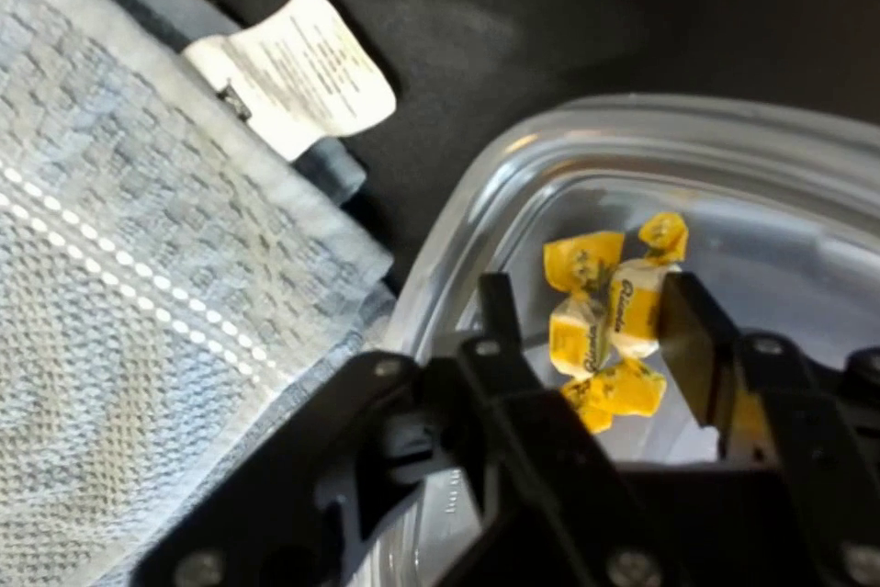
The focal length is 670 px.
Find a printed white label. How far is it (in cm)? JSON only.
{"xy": [303, 73], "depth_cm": 16.3}
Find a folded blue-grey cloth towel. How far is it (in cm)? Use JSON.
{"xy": [64, 294], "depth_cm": 18.6}
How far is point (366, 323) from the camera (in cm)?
18.7
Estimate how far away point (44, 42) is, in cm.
15.4
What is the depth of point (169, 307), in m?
0.186
